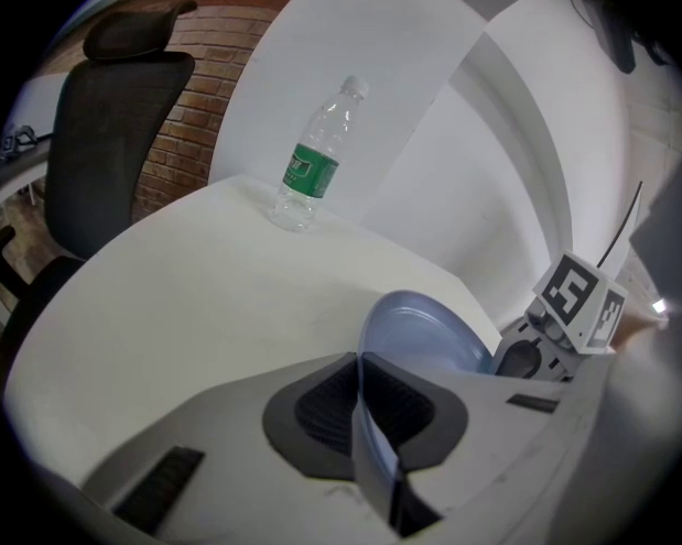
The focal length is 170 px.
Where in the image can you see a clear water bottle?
(314, 157)

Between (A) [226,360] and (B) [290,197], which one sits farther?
(B) [290,197]

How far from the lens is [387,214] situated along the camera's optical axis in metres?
0.60

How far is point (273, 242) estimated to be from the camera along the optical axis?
211 millimetres

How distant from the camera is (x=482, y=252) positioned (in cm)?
74.7

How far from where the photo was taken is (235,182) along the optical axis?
0.927ft

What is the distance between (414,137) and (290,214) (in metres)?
0.53

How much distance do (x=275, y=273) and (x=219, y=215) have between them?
126mm

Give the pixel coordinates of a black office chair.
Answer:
[115,115]

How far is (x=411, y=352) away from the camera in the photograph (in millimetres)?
154

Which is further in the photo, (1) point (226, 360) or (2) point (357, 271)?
(2) point (357, 271)

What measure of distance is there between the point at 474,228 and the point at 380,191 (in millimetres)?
517

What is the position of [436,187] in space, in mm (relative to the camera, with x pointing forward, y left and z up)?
(541, -365, 326)

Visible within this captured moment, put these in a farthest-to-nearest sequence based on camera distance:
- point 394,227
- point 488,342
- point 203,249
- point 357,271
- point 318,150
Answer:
point 394,227 → point 488,342 → point 357,271 → point 318,150 → point 203,249

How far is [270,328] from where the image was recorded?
128mm

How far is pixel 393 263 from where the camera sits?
35.3 cm

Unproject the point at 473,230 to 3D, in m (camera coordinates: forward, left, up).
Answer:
(0.662, -0.638, 0.204)

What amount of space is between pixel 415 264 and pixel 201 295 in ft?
1.46

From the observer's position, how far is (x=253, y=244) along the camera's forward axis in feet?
0.62
